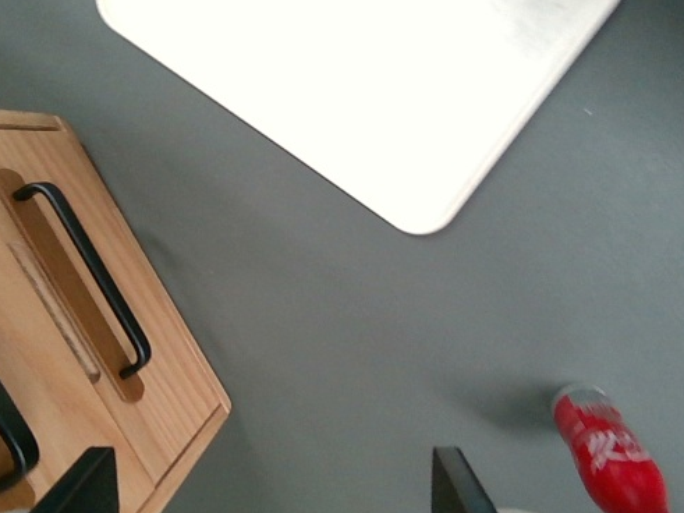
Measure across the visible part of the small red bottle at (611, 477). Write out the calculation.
Real size ~ 5.4 cm
Endpoints: (586, 490), (652, 457)
Size in pixels = sqrt((652 - 586)**2 + (490 - 457)**2) = 74 px
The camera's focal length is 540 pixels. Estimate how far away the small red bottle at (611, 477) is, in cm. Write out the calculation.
Depth = focal length * real size / size in pixels = 540 * 5.4 / 74 = 39.4 cm
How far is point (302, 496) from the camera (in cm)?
58.6
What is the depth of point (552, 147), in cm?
45.0
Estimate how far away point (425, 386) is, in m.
0.525
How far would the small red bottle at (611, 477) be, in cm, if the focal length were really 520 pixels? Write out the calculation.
Depth = focal length * real size / size in pixels = 520 * 5.4 / 74 = 37.9 cm
